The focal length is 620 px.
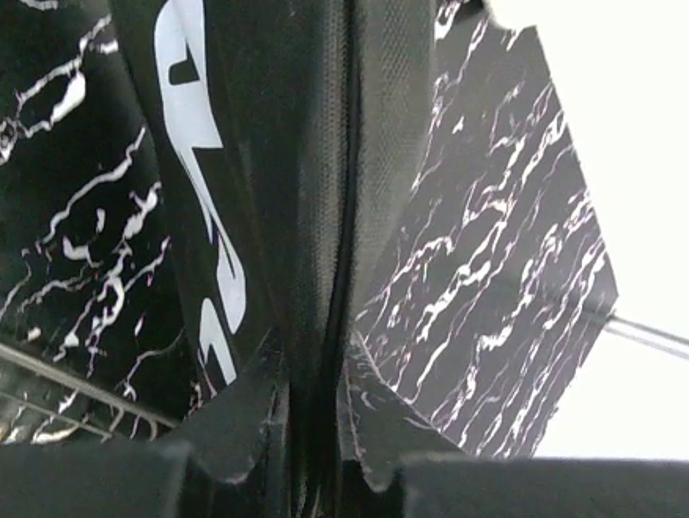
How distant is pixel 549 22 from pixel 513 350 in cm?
35.1

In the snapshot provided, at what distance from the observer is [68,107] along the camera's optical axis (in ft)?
0.962

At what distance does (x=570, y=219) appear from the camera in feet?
2.358

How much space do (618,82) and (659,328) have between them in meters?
0.488

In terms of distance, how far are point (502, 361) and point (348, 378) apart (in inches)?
24.45

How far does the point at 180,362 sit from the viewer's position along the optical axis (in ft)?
1.253

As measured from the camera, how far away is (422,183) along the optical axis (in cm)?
50.6

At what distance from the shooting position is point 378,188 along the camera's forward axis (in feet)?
0.350

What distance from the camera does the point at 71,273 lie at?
31.7cm

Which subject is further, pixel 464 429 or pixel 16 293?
pixel 464 429

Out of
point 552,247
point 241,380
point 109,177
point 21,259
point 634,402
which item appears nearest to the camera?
point 241,380

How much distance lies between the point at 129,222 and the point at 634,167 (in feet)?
1.765

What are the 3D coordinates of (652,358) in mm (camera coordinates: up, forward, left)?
(-145, 908, -449)

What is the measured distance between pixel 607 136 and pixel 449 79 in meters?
0.238

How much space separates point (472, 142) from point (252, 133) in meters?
0.445

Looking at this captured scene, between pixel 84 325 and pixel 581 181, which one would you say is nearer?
pixel 84 325

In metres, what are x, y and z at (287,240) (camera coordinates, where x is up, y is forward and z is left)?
(0.003, 0.113, 0.011)

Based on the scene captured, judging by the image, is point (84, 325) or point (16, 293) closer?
point (16, 293)

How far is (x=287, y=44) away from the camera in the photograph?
4.15 inches

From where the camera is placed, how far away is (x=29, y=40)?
0.273 meters

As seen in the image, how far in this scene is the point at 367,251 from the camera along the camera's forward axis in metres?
0.109

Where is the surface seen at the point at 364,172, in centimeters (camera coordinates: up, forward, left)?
(1.5, 10.4, -0.3)

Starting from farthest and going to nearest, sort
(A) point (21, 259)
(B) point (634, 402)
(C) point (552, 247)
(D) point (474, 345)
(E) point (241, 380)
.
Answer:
(B) point (634, 402) → (C) point (552, 247) → (D) point (474, 345) → (A) point (21, 259) → (E) point (241, 380)
